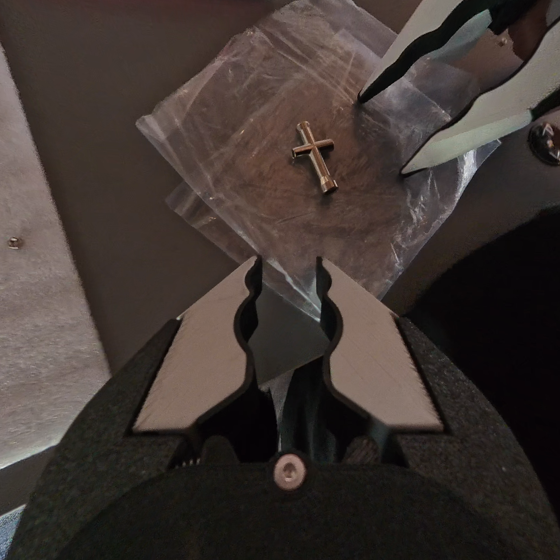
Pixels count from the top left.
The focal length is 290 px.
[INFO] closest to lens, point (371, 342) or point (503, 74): Point (371, 342).
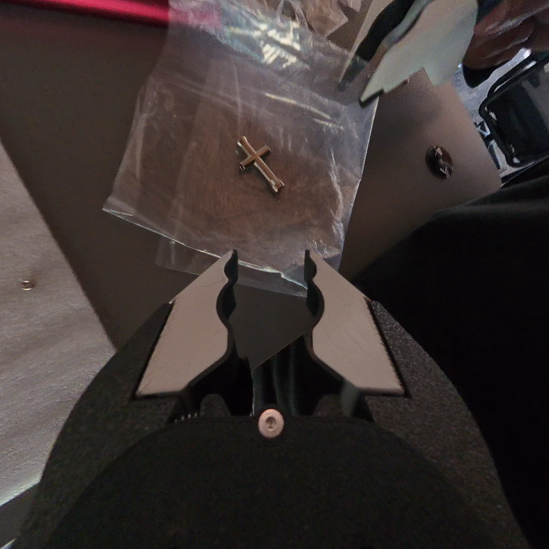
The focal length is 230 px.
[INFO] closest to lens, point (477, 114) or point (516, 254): Point (516, 254).
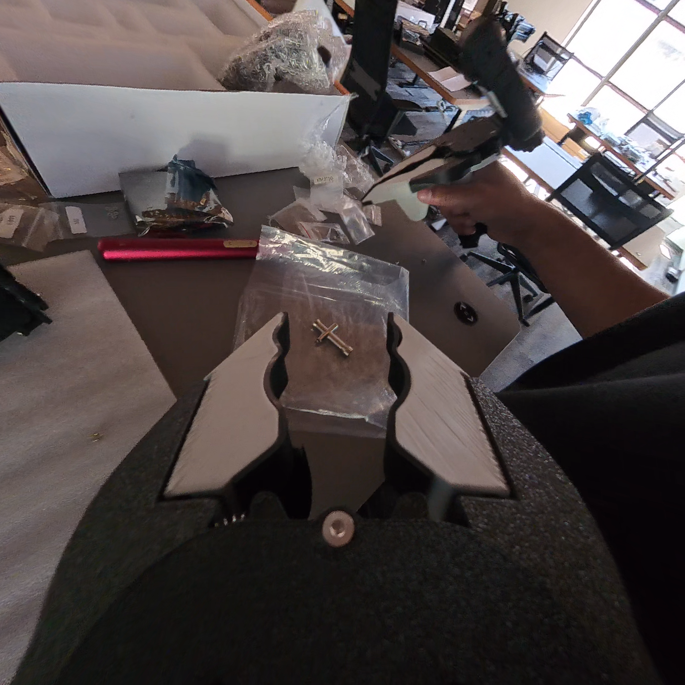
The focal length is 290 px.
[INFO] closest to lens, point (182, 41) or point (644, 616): Point (644, 616).
